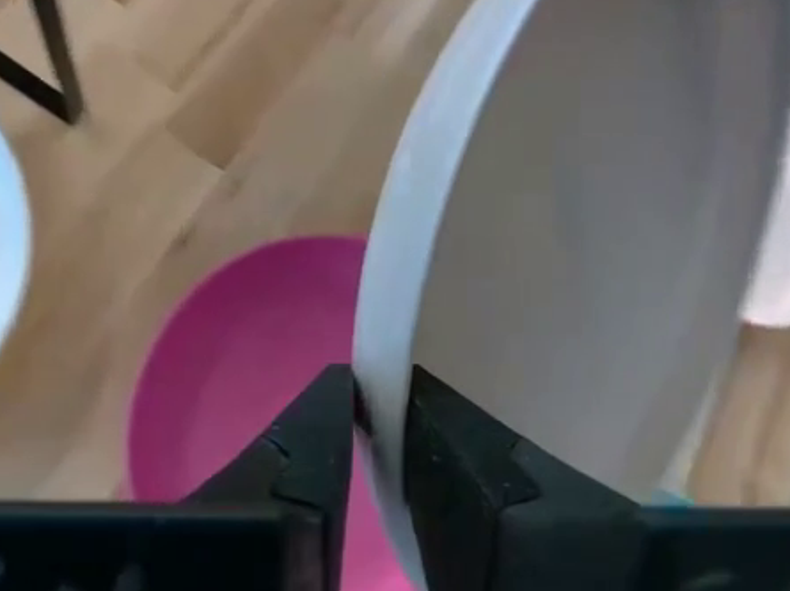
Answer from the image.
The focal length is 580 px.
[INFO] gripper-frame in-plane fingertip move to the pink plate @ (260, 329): left 0.046 metres, down 0.064 metres
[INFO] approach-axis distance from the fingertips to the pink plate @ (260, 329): 0.174 metres
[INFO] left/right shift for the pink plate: left 0.046 metres
